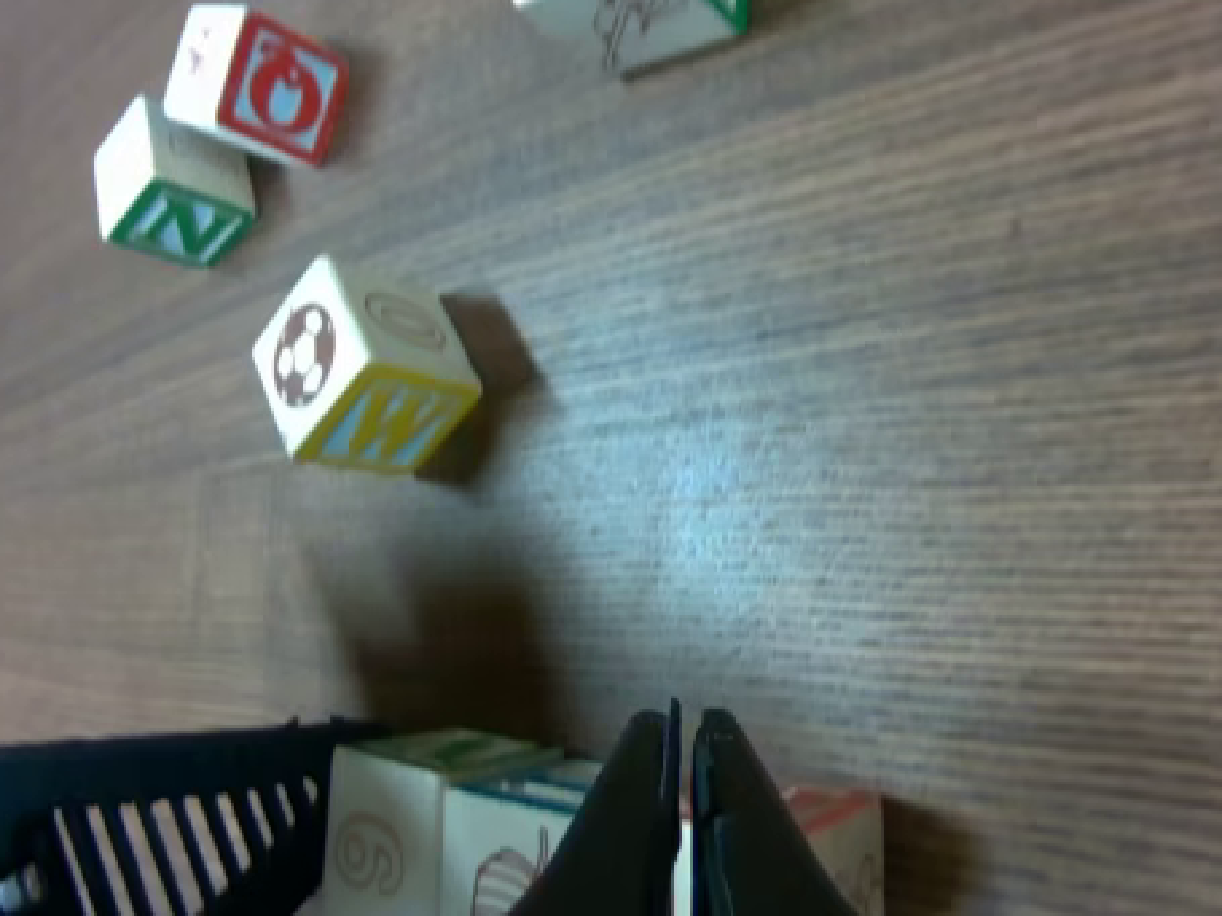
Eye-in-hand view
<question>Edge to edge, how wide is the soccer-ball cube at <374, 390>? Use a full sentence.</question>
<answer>The soccer-ball cube at <374, 390> is roughly 43 millimetres across.</answer>
